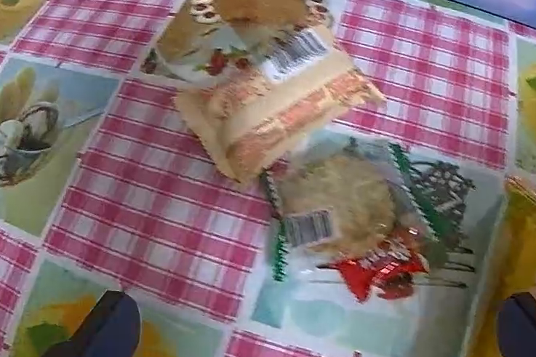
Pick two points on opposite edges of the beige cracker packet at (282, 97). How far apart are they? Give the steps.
Real size ~ 9.1 cm
Opposite edges: (203, 144), (350, 57)
Apparent size = sqrt((350 - 203)**2 + (144 - 57)**2) = 171 px
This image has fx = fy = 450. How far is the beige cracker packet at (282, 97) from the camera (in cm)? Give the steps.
Depth = focal length * real size / apparent size = 450 * 9.1 / 171 = 23.9 cm
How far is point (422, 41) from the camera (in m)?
0.29
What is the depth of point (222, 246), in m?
0.22
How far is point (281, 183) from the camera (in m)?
0.23
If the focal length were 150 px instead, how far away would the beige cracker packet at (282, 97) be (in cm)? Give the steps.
Depth = focal length * real size / apparent size = 150 * 9.1 / 171 = 8.0 cm
